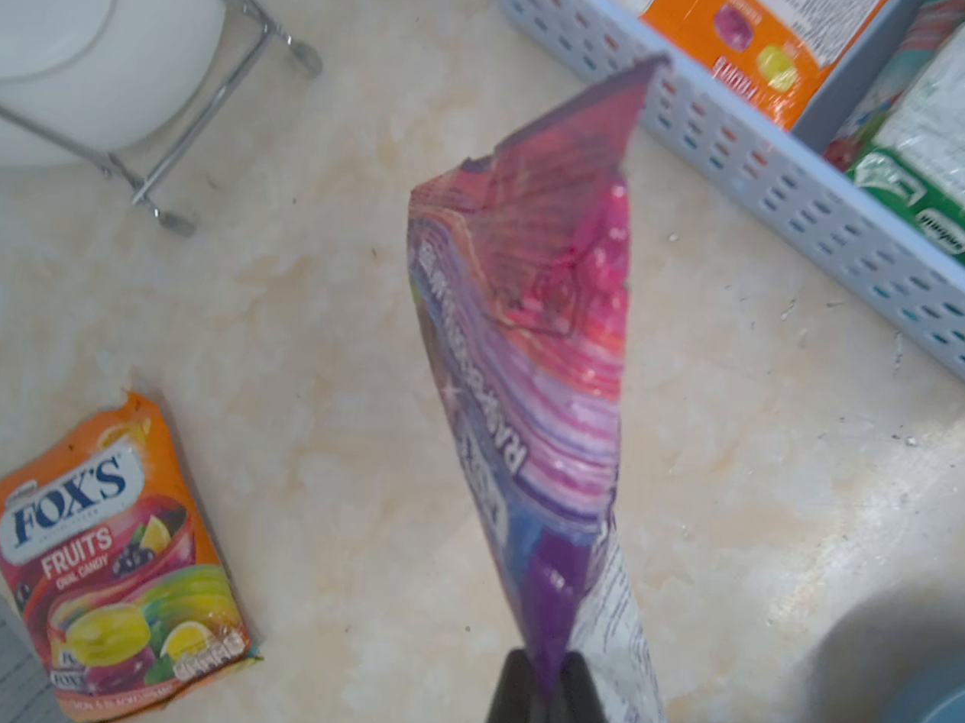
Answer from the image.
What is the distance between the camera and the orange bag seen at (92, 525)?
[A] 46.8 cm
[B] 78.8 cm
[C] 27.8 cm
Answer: C
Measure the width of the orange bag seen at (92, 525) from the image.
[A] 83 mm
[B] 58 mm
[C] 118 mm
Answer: C
